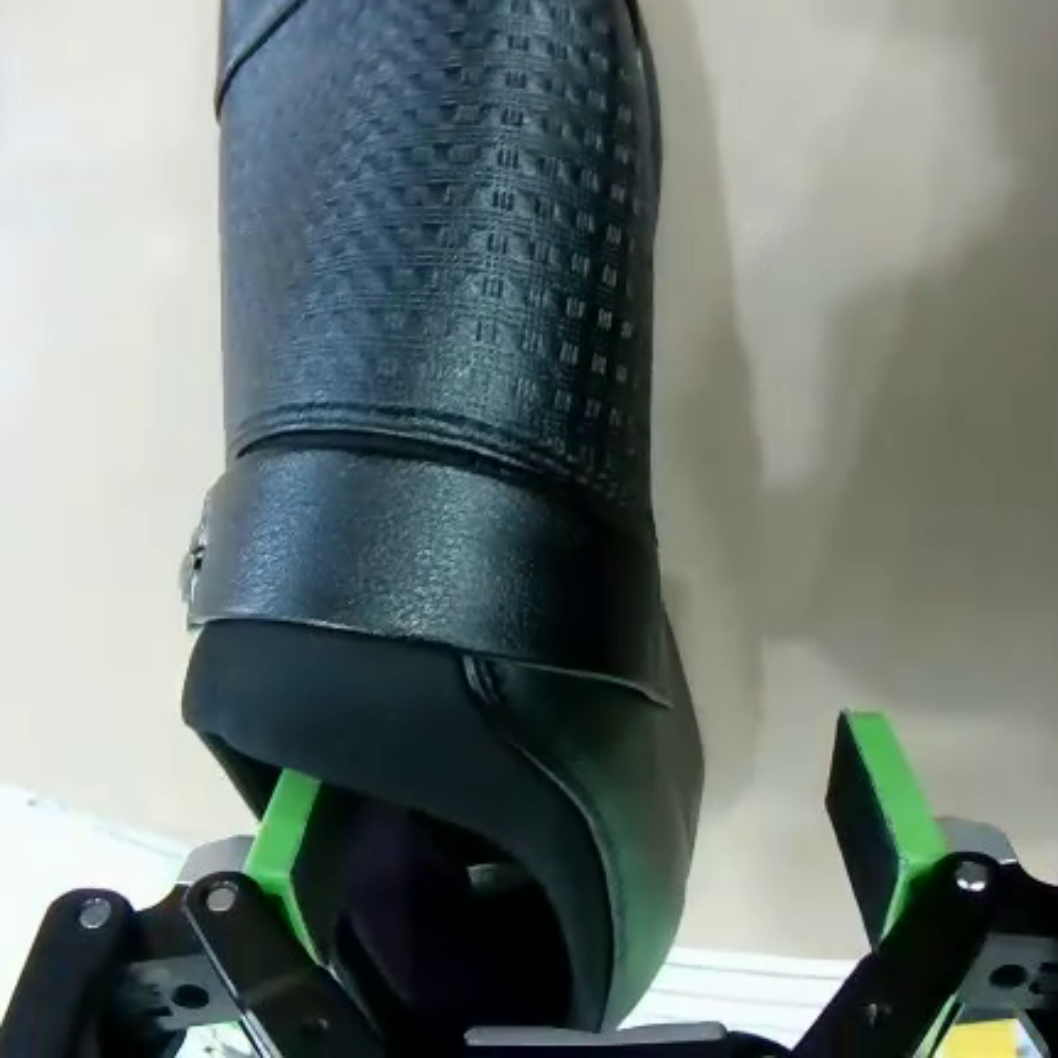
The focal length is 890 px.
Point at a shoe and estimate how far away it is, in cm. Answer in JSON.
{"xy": [425, 610], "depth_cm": 10.2}
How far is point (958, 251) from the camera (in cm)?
14.7
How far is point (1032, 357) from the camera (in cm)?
15.0
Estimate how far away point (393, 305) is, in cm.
11.2
